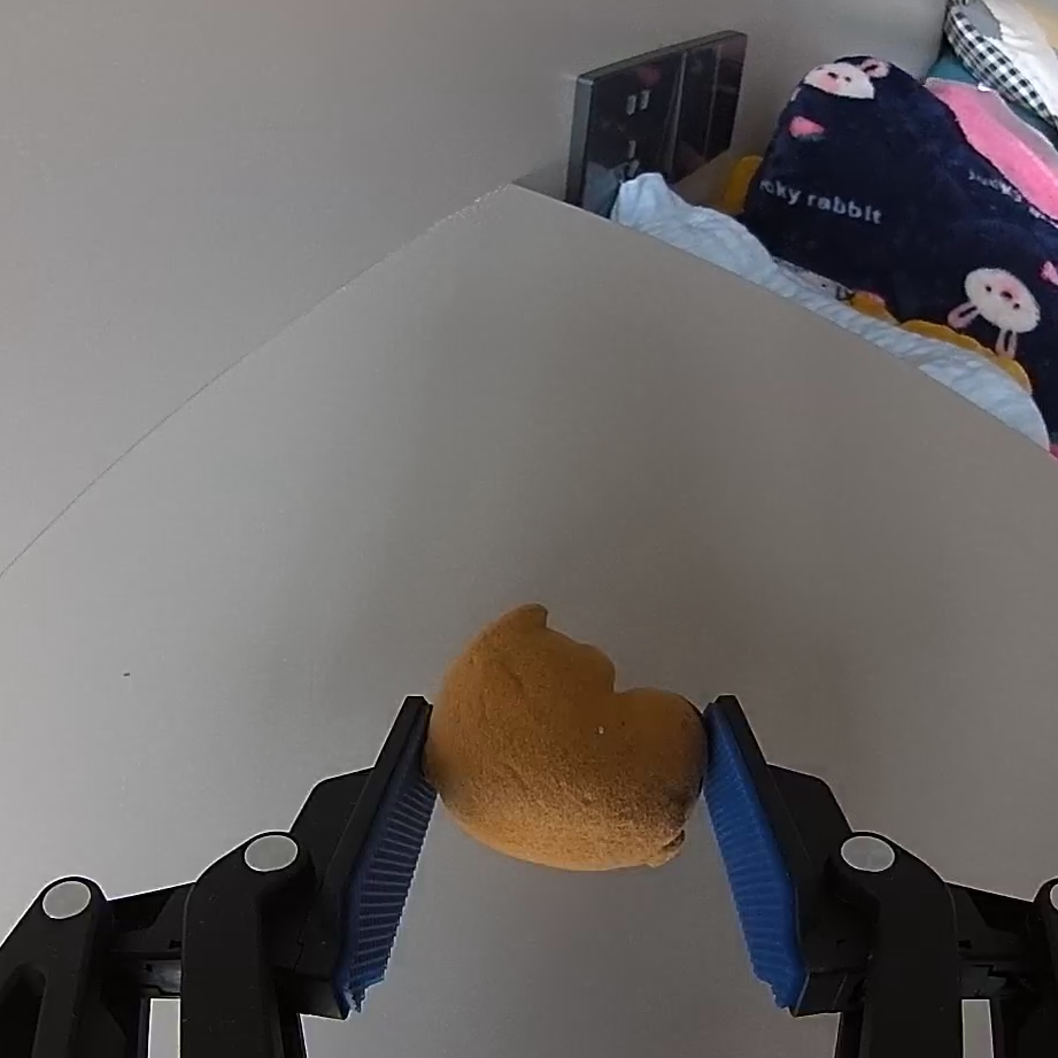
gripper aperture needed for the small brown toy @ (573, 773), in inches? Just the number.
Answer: 1.7
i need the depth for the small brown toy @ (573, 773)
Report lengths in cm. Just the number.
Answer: 9.4
